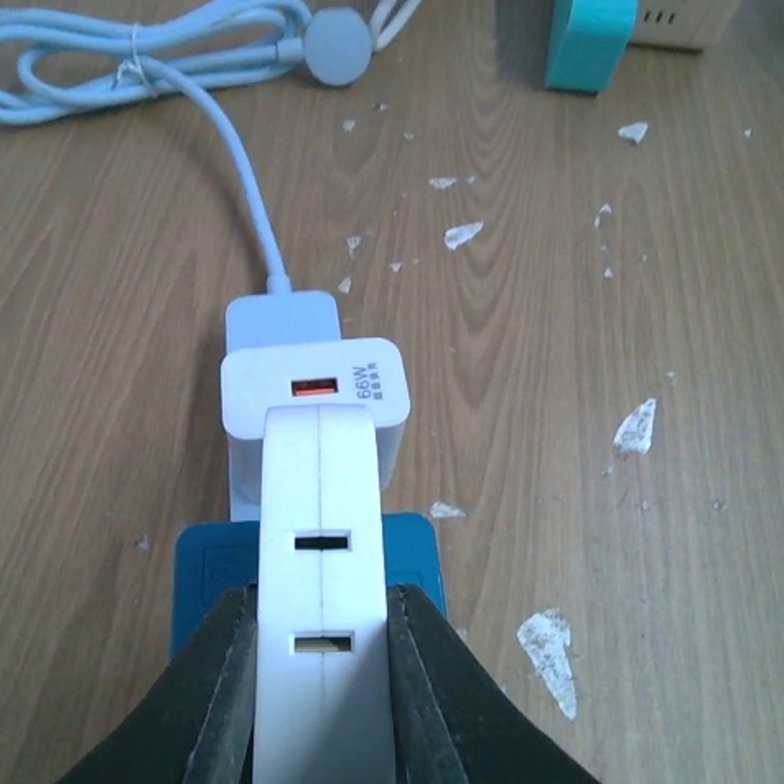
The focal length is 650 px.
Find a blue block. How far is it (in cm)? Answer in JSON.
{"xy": [592, 30], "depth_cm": 31.3}
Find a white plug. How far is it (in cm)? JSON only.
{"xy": [361, 373], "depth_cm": 17.8}
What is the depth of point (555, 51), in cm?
33.2
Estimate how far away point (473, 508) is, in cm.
24.3
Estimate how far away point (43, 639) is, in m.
0.222
